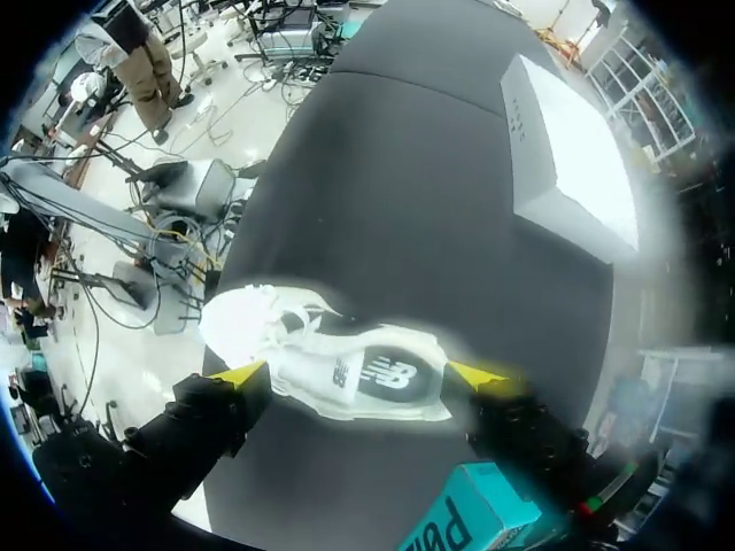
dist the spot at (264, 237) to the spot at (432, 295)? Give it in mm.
228
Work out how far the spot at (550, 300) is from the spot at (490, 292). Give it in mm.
123
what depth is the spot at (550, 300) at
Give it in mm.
292
